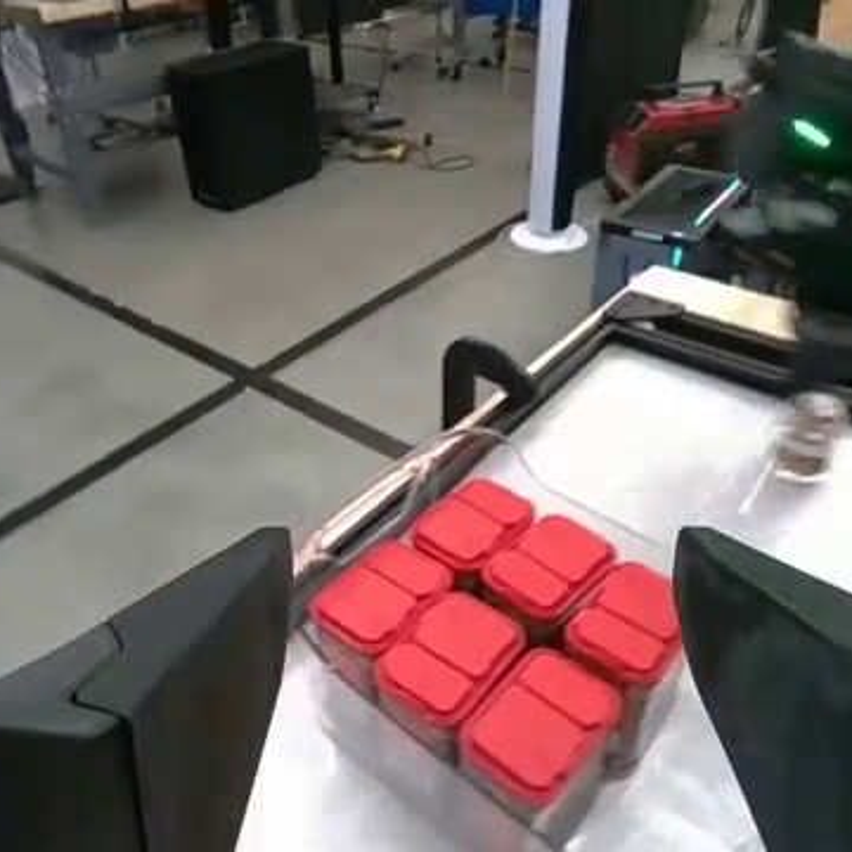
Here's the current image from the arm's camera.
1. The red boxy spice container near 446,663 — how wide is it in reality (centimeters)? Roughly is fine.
5 cm
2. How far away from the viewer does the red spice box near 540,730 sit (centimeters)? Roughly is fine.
32 cm
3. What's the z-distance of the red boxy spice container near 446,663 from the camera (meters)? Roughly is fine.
0.35 m
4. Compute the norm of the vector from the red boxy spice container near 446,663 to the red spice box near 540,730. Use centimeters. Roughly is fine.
5 cm
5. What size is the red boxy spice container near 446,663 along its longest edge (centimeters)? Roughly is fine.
7 cm
